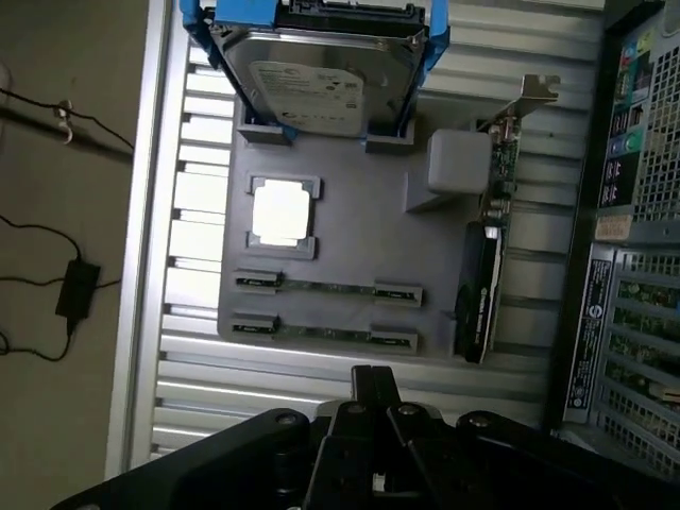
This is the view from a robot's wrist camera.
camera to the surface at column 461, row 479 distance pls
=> I'd say 7.6 cm.
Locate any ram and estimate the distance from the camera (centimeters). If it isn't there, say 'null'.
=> column 320, row 333, 34.0 cm
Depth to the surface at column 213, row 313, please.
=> I'd say 34.9 cm.
